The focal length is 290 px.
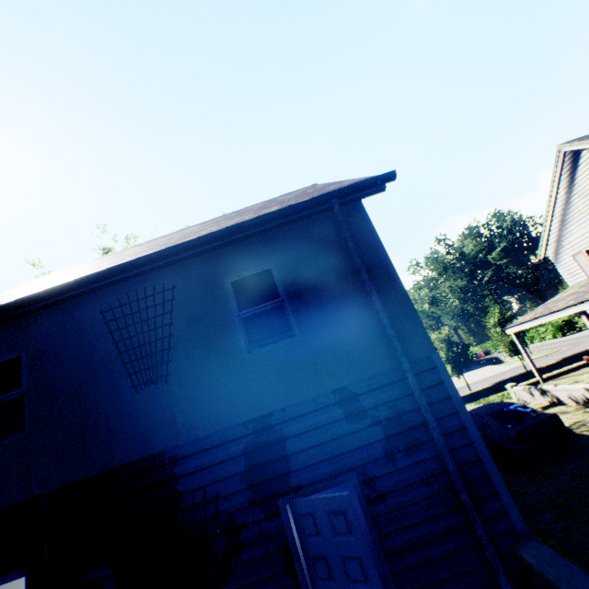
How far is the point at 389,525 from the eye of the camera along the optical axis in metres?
4.25

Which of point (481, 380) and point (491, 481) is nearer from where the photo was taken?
point (491, 481)

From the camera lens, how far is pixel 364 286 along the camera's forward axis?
542 centimetres

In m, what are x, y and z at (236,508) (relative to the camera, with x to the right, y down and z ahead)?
(-0.89, 3.27, 4.50)

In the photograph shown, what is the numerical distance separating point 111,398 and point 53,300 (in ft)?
7.58

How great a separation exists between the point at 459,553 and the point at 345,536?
168 cm

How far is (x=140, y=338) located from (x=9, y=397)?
2.59 metres

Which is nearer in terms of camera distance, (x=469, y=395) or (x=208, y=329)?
(x=208, y=329)

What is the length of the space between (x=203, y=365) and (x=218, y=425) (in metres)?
1.03

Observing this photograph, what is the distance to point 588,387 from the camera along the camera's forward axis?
11969 millimetres

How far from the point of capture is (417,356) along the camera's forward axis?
495cm

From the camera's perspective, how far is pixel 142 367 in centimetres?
532

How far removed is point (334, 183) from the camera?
852 cm

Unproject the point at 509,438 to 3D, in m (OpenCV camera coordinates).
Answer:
(6.62, 4.44, 9.08)

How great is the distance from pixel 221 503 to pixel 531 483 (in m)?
8.56

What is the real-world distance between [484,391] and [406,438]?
27.9 metres

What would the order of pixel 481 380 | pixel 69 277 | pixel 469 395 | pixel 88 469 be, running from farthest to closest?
pixel 481 380 > pixel 469 395 > pixel 69 277 > pixel 88 469

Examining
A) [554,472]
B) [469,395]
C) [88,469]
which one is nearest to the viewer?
[88,469]

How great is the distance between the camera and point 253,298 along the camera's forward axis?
14.3 meters

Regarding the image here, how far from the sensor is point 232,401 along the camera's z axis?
16.4 feet

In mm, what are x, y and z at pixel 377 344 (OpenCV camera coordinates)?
(1435, 864, 5074)

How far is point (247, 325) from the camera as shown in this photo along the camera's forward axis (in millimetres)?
14969

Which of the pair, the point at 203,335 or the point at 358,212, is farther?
the point at 358,212
